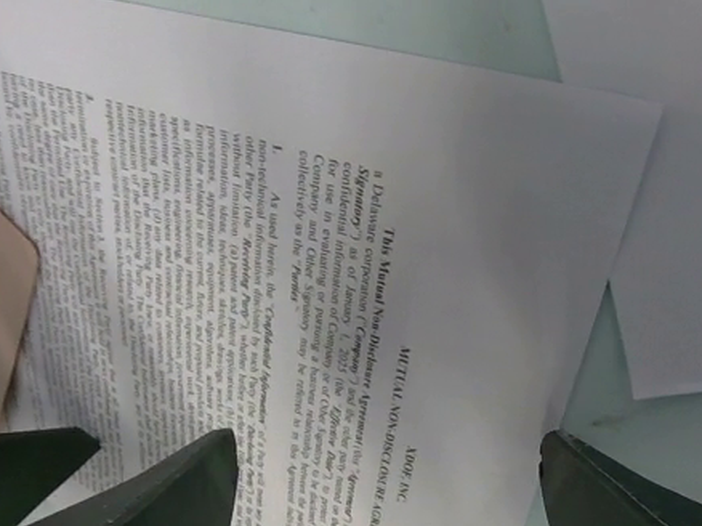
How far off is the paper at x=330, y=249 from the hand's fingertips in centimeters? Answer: 4.9 cm.
